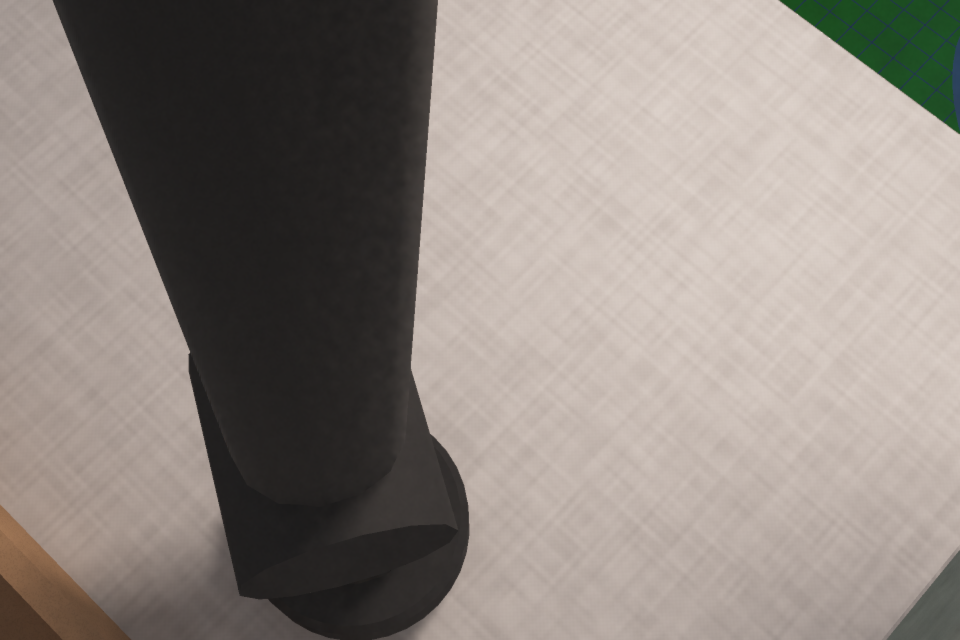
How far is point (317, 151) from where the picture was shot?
0.229m

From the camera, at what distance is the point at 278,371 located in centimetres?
33.1

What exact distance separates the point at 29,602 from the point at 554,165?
378 millimetres

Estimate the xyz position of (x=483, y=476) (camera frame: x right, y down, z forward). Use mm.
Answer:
(2, 85, 690)

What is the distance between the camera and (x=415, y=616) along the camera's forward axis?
25.13 inches

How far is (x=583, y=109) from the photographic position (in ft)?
2.523

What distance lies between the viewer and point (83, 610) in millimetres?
607

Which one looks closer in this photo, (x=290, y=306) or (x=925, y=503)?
(x=290, y=306)

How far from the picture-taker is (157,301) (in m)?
0.727

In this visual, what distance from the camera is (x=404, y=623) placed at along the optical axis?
0.638m

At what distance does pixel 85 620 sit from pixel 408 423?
0.206 meters

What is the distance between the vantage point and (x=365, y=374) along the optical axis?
0.354 metres

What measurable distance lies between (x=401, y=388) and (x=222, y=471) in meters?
0.118

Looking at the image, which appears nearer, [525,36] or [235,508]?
[235,508]

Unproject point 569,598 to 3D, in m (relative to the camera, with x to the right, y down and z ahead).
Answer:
(0.047, 0.147, 0.666)

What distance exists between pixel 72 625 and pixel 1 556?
4.9 cm

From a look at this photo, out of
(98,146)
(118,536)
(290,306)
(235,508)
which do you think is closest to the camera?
(290,306)

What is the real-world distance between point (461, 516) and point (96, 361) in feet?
0.759

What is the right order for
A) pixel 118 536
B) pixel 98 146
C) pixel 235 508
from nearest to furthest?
1. pixel 235 508
2. pixel 118 536
3. pixel 98 146

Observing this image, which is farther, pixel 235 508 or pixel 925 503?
pixel 925 503

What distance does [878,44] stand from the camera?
1659 mm

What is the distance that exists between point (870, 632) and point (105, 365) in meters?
0.441

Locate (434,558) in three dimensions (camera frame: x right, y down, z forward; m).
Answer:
(-0.023, 0.121, 0.639)
